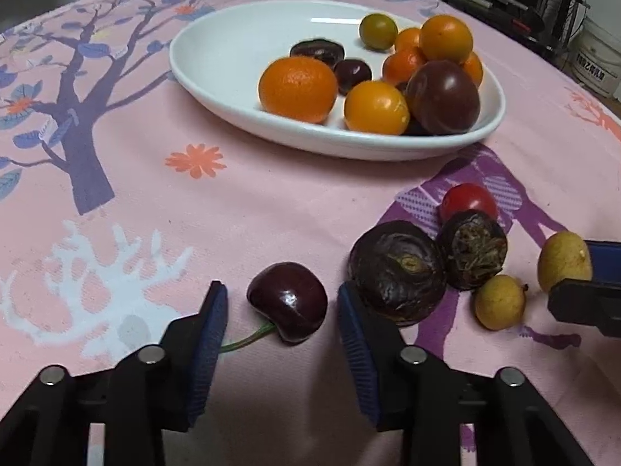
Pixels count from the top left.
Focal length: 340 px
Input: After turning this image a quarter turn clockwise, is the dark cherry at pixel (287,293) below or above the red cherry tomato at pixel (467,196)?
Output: above
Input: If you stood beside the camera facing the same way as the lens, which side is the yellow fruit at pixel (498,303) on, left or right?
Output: right
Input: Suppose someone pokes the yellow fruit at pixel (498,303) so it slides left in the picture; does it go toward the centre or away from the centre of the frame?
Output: toward the centre
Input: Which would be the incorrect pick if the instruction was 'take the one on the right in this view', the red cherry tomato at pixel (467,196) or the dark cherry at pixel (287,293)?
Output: the dark cherry
